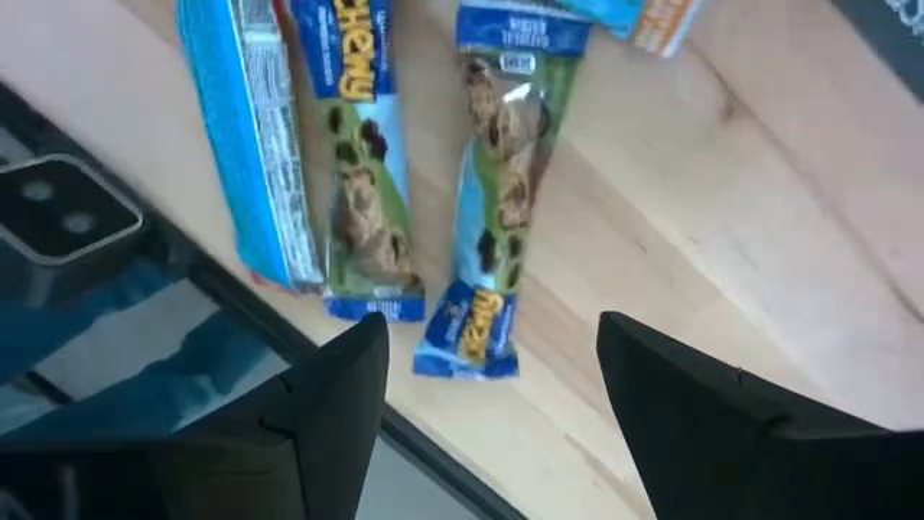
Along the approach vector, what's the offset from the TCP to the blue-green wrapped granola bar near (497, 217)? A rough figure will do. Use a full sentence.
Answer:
Measured along the approach axis, the fingertips are short of the blue-green wrapped granola bar near (497, 217) by 5 cm.
